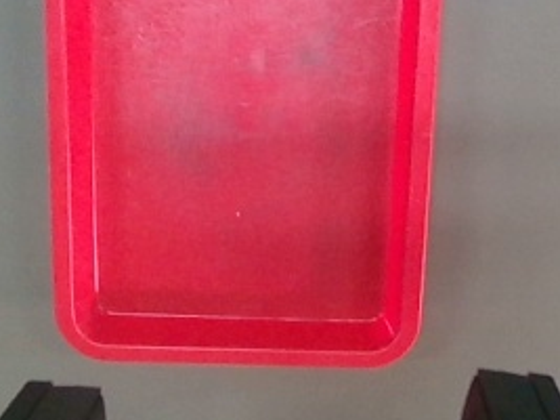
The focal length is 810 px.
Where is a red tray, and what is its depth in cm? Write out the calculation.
Location: (244, 38)
Edges: (51, 122), (430, 134)
Size in pixels = √((430 - 51)² + (134 - 122)²) = 379 px
Actual size ≈ 26.2 cm
Depth = focal length · actual size / size in pixels = 810 · 26.2 / 379 = 56.0 cm
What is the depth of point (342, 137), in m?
0.588
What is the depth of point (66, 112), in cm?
55.6
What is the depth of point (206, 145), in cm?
58.7
